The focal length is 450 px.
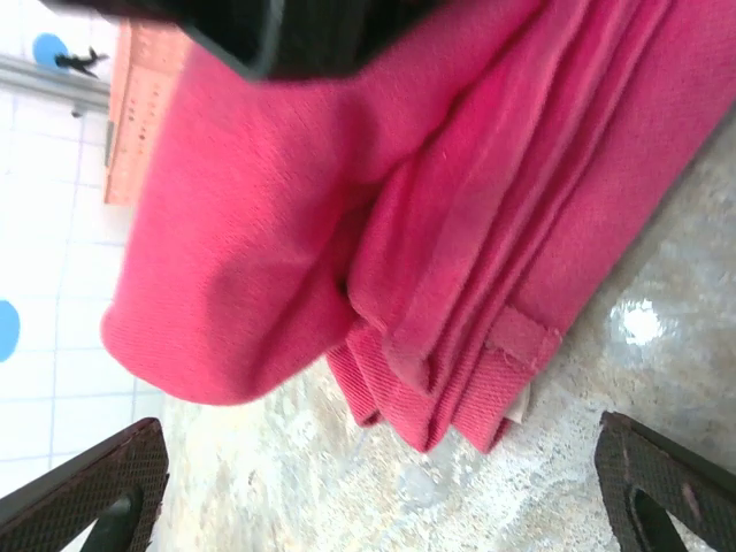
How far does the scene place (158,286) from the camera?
12.9cm

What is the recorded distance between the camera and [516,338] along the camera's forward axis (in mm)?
110

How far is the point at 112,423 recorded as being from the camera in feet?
2.01

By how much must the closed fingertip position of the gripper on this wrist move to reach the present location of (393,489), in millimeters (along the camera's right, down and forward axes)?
(6, 46, 77)

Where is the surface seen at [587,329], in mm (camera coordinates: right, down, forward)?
(54, 13, 113)

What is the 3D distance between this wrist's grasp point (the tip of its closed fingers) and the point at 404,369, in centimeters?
3.1

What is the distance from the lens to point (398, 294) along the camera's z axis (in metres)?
0.14

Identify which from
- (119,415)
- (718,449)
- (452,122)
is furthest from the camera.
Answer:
(119,415)

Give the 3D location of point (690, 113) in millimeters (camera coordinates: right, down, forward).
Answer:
(63, -32, 88)

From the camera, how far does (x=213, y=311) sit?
0.12 m

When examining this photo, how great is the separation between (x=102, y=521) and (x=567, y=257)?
10.8 centimetres

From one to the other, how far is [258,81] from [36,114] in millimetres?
811

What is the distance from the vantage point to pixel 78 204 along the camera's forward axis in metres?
0.67

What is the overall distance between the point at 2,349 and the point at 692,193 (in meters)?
0.73

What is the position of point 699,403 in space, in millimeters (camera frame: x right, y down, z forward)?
(67, 26, 91)

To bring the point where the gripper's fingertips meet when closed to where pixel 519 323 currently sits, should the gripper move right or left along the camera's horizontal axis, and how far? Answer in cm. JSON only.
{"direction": "right", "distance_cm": 3.4}

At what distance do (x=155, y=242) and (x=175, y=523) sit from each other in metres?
0.47

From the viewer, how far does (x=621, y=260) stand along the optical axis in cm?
10.6

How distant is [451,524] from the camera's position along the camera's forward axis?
0.15 metres

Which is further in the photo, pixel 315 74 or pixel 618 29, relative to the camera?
pixel 618 29

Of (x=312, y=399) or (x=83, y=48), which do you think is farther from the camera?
(x=83, y=48)

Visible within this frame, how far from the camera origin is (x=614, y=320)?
0.351 ft

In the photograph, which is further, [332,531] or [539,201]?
[332,531]

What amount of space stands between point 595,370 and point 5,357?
702 millimetres

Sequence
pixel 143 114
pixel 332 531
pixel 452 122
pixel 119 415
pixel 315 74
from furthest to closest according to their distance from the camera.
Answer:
1. pixel 119 415
2. pixel 143 114
3. pixel 332 531
4. pixel 452 122
5. pixel 315 74

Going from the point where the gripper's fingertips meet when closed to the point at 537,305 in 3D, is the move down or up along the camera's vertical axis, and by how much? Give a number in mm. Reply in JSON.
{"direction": "up", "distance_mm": 28}
